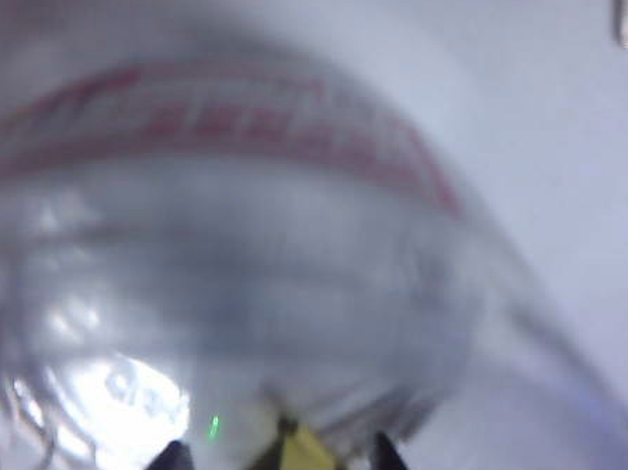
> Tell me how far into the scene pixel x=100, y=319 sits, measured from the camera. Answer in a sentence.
Pixel x=100, y=319 sits about 5 inches away.
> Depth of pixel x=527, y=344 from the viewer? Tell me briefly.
6 inches, roughly.
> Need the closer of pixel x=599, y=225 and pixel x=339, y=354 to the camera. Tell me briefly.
Looks like pixel x=599, y=225.
